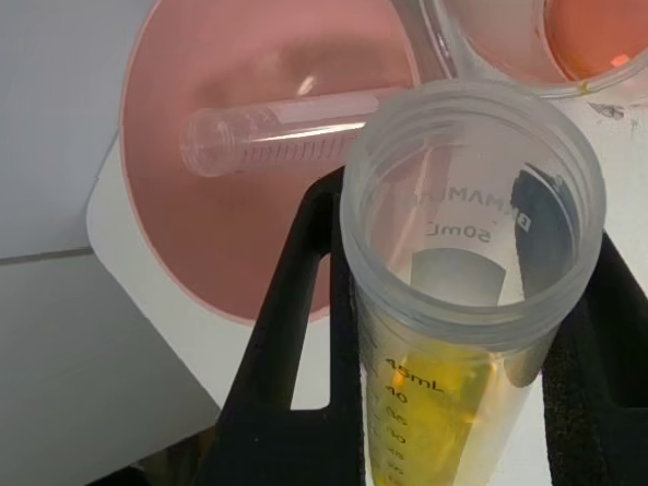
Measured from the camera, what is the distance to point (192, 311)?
0.411 metres

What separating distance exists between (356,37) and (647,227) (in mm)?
146

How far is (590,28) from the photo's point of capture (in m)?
0.264

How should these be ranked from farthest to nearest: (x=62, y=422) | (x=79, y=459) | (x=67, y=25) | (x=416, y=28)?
(x=79, y=459), (x=62, y=422), (x=67, y=25), (x=416, y=28)

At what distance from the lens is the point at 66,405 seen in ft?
2.083

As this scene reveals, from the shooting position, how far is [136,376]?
0.699 metres

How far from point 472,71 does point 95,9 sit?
0.233 m

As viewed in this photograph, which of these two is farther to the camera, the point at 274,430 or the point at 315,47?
the point at 315,47

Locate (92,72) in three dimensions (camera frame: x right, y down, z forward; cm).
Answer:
(-12.2, -9.1, 38.4)

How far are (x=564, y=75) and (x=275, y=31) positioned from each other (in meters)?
0.130

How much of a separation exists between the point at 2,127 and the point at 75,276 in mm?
154

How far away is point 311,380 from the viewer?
36.6cm

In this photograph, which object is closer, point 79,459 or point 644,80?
point 644,80

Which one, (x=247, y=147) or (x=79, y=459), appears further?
(x=79, y=459)

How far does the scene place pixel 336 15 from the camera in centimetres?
30.0

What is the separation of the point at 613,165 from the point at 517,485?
0.480 ft

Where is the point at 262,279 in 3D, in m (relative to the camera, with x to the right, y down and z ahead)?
(-0.026, 0.015, 0.312)

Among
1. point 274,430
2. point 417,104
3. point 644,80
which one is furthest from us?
point 644,80

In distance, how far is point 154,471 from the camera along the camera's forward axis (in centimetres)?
148.1

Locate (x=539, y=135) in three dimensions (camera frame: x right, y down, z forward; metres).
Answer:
(0.031, -0.015, 0.098)

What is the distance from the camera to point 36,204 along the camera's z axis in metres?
0.423

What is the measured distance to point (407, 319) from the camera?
0.089m
